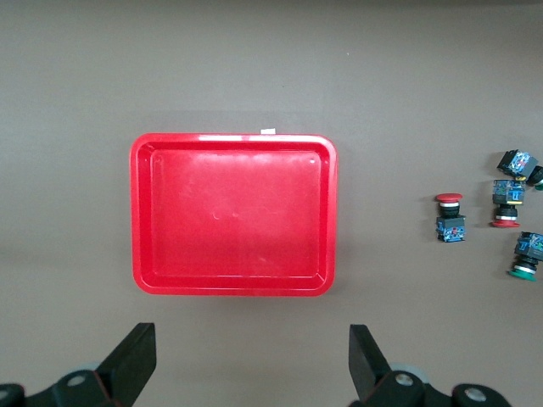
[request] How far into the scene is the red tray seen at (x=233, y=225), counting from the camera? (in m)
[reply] About 0.558 m from the camera.
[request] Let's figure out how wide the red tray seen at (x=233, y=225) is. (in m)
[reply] Around 0.329 m across.
